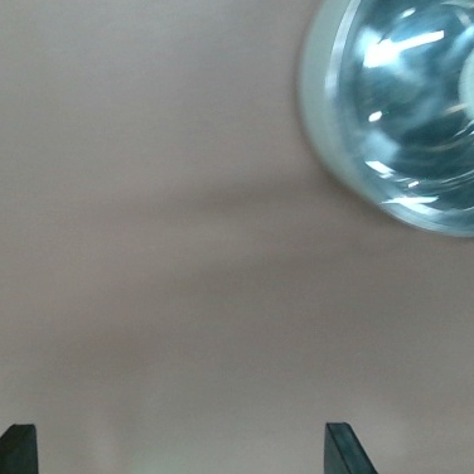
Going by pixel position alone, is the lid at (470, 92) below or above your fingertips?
Above.
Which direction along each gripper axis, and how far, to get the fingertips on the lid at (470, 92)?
18.4 centimetres to the right, 15.3 centimetres up, 17.7 centimetres forward.
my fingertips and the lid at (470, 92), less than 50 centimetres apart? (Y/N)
Y.
